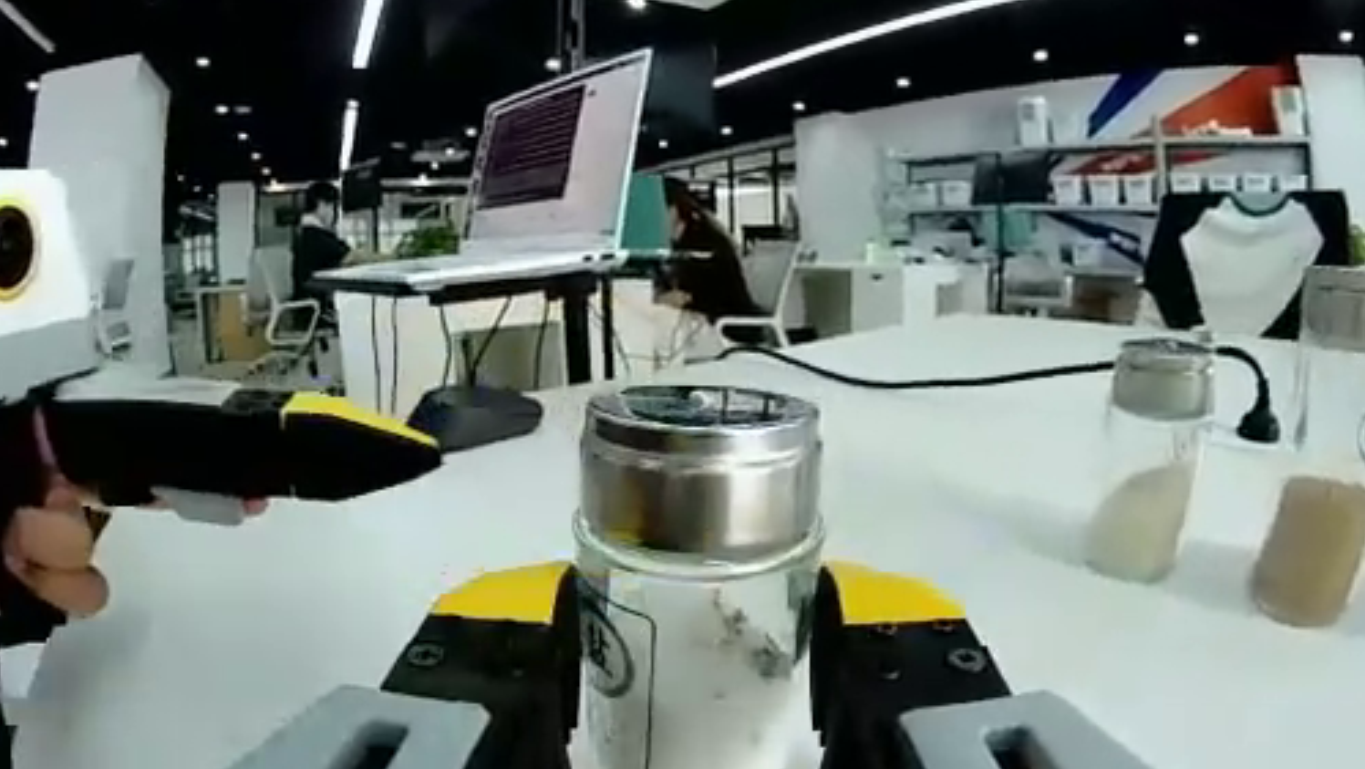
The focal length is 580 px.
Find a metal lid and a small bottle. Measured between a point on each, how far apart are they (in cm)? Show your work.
Metal lid: pixel (693, 472), depth: about 8.4 cm
Small bottle: pixel (1161, 384), depth: about 15.3 cm
Difference in the image plane: about 16.3 cm
Depth difference = 15.3 - 8.4 = 6.9 cm
Distance = sqrt(difference in the image plane^2 + depth difference^2) = sqrt(16.3^2 + 6.9^2) = 17.7 cm
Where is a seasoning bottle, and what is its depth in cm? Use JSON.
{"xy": [698, 529], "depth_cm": 8.4}
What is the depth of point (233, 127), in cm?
460.2
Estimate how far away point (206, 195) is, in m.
4.482
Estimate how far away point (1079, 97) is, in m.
4.122
